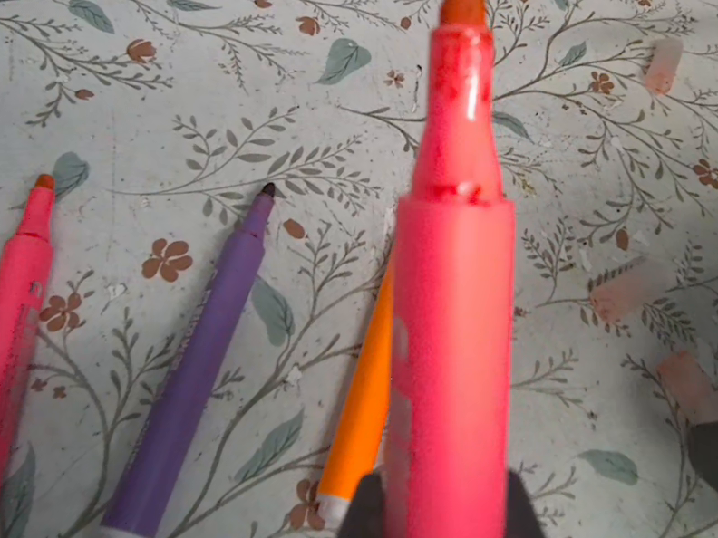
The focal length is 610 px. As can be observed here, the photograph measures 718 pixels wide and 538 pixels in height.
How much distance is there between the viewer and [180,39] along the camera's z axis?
276 mm

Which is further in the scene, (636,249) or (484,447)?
(636,249)

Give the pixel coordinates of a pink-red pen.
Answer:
(453, 273)

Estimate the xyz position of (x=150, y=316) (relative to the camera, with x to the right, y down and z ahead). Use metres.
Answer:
(-0.071, 0.013, 0.232)

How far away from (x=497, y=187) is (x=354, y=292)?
0.602 feet

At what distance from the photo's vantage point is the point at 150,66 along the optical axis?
0.268 meters

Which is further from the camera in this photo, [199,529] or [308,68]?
[308,68]

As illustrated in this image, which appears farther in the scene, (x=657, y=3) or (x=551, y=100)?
(x=657, y=3)

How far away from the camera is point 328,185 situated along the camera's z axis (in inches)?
10.41

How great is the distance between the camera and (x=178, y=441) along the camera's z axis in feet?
0.685

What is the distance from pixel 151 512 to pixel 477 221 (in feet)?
0.549

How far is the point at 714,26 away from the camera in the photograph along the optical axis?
36.7 centimetres

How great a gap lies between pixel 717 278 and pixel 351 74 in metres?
0.205

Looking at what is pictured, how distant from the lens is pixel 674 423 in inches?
10.10

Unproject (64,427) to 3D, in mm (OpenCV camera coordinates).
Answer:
(-90, 43, 215)

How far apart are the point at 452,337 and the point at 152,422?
163 mm

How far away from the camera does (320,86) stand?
0.282 metres

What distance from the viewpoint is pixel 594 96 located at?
318 mm
